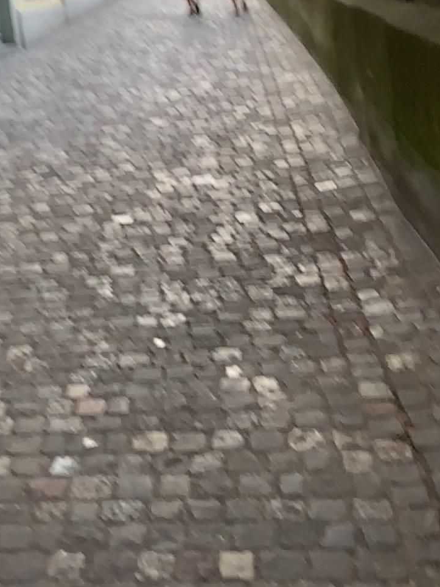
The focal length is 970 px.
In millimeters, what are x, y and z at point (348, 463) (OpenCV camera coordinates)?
(328, 431, 2589)

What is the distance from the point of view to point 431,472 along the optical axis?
2.52 metres

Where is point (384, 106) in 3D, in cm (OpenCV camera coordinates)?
(72, -81, 419)

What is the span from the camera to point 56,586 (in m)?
2.20

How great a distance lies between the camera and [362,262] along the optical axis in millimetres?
3832

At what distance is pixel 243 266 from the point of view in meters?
3.90

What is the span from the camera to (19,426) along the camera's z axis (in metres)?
2.83

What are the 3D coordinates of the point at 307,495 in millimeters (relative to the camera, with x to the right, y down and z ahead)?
(212, 490, 2474)

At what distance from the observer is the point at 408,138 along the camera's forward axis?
3.88 metres

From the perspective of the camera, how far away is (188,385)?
9.89ft

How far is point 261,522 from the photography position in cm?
238

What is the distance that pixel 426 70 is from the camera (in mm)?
3538
